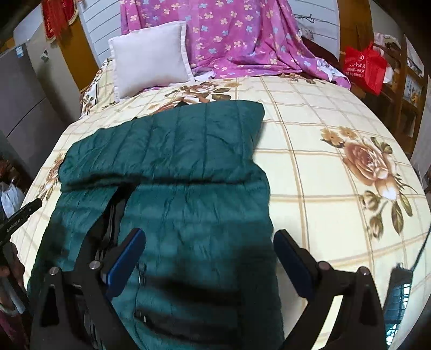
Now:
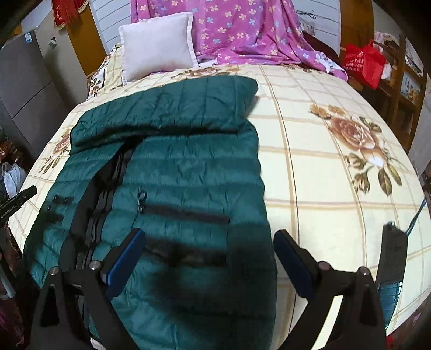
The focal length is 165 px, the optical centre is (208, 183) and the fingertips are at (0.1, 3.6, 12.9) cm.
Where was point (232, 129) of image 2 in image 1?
[240, 179]
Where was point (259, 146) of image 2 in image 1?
[270, 196]
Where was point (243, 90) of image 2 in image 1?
[249, 123]
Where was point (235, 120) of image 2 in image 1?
[243, 168]
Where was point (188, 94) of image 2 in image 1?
[184, 128]
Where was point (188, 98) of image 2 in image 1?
[185, 136]
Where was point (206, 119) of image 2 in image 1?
[208, 170]
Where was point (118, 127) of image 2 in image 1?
[106, 174]
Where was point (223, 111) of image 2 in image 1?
[229, 157]
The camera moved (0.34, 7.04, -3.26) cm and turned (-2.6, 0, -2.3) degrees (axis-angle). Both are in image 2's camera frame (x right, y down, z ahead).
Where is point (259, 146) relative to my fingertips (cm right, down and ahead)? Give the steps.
Same point in image 1: (270, 196)
Lens distortion: small
Corrected for the turn = (270, 196) rotated by (2.6, 0, 2.3) degrees = (269, 191)
Disparity in y = 191 − 146 = 45 px
Pixels from centre = 191 − 183 = 8 px
Depth = (focal length × move down − pixels from centre × move ahead) / disparity = (165 × 7.04 − 8 × (-3.26)) / 45 = (1161.6 − (-26.08)) / 45 = 1187.68 / 45 = 26.4 cm
Right of the camera ≈ 8.6 cm
Down from the camera ≈ -6.3 cm
From the fingertips = (right, down, depth) − fingertips = (8.6, -6.3, 26.4) − (0.1, 3.6, 12.9) = (8.5, -9.9, 13.5) cm
If I closed now, would that point be between the fingertips? no
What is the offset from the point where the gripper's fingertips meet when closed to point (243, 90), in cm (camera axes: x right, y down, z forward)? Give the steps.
Same point in image 1: (249, 123)
Lens distortion: too large to triangulate
Depth ≈ 27.2 cm
Right of the camera ≈ 6.7 cm
Down from the camera ≈ -17.7 cm
From the fingertips = (right, down, depth) − fingertips = (6.7, -17.7, 27.2) − (0.1, 3.6, 12.9) = (6.6, -21.3, 14.3) cm
If I closed now, would that point be between the fingertips? no
